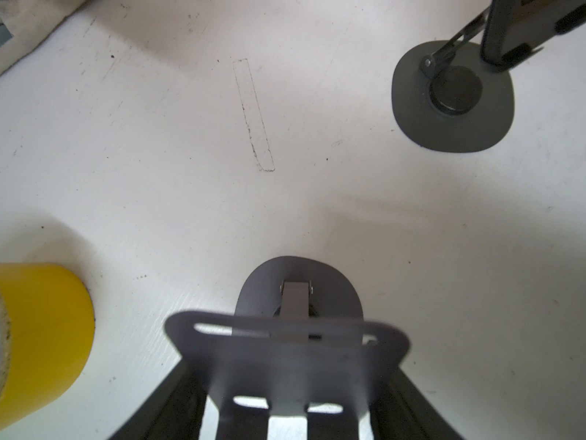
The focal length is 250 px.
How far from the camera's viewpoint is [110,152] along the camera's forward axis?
0.179m

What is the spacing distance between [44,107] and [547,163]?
37.0 centimetres

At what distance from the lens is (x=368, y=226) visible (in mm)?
166

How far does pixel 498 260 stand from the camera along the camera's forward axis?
161 millimetres

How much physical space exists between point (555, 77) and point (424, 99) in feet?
0.302

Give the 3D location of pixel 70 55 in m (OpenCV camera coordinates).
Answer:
(-0.184, -0.126, 0.193)

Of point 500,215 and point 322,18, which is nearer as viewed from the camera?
point 500,215

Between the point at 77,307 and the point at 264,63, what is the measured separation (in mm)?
203

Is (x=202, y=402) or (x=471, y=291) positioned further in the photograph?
(x=471, y=291)

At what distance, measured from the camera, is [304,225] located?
0.167 metres

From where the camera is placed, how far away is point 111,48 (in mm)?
192

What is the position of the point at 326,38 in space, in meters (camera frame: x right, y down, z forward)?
(0.026, -0.129, 0.188)

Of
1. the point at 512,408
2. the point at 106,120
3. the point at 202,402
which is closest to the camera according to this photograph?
the point at 202,402

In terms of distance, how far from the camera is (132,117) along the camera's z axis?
182mm

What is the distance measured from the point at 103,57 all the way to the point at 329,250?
0.230 meters

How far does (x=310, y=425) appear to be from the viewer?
0.282 feet

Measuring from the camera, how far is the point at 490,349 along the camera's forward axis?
153mm
